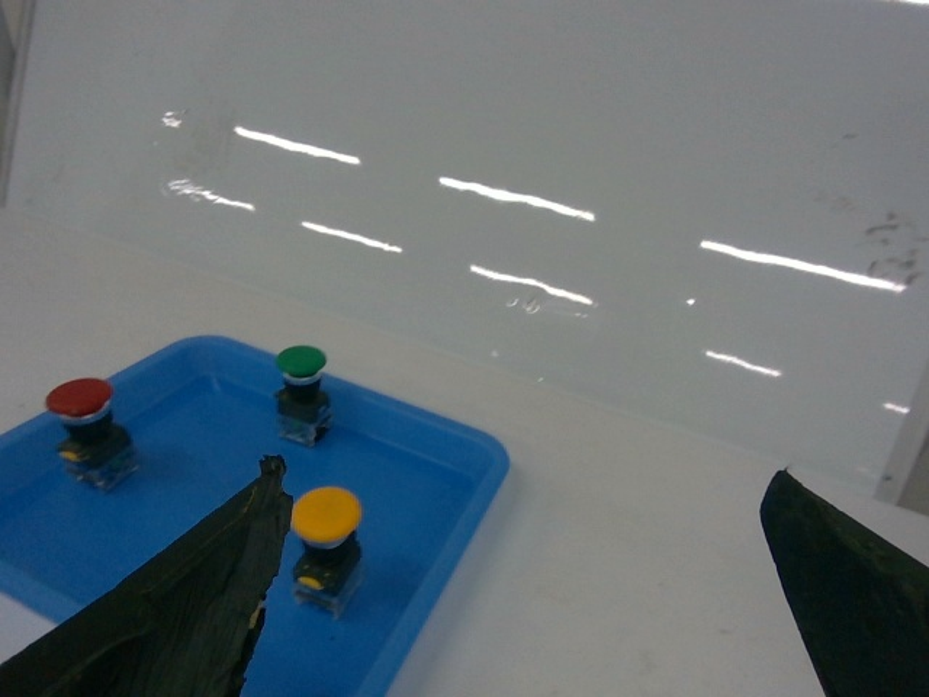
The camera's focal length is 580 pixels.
<question>Align with the yellow button near <325, 546>: left or right?</question>
<answer>Confirmed: left.</answer>
<question>Forward distance along the approach axis, fingertips to the yellow button near <325, 546>? A rough figure will do.</question>
<answer>142 mm forward.</answer>
